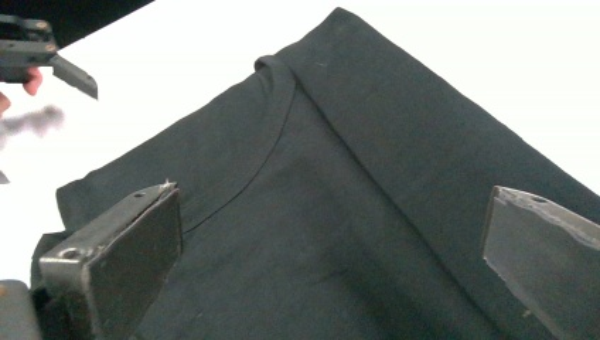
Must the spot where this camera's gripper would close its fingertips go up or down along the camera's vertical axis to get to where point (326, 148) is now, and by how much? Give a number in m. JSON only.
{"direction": "up", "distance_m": 0.023}

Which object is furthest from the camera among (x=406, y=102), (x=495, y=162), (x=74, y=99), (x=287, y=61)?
(x=74, y=99)

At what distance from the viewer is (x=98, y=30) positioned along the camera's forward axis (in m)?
0.385

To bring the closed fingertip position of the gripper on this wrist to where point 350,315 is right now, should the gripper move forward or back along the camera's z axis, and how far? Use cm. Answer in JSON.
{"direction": "forward", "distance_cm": 6.4}

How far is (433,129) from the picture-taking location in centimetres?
22.2

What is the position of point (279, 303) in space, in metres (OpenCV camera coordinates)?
(-0.012, 0.081, 0.186)

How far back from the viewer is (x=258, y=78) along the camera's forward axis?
28.5cm

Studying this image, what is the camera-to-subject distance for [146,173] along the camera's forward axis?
0.843 feet

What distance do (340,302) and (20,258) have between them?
0.838 feet

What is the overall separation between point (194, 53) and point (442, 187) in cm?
27.3

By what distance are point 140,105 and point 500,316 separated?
0.329m

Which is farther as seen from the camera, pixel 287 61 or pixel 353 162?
pixel 287 61

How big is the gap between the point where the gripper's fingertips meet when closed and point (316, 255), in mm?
96

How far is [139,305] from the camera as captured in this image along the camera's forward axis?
68 millimetres

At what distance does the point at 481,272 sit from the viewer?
0.568ft

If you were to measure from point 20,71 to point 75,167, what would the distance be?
8.7 cm

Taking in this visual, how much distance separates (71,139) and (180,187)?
0.486ft

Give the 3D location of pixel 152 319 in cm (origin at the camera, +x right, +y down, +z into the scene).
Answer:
(-9.5, 9.7, 19.8)

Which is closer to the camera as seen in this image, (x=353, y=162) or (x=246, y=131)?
(x=353, y=162)

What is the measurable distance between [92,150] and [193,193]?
0.127 metres

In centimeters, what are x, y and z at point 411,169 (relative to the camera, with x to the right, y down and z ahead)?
(7.6, 0.0, 21.1)

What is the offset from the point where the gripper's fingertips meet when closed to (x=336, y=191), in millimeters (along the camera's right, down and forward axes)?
(16, 9, 102)

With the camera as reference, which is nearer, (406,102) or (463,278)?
(463,278)

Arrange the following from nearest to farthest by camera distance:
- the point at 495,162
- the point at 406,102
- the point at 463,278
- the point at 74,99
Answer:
the point at 463,278 < the point at 495,162 < the point at 406,102 < the point at 74,99

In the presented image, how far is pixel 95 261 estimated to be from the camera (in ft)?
0.178

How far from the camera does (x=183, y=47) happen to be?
0.332 m

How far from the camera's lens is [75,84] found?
26.6 centimetres
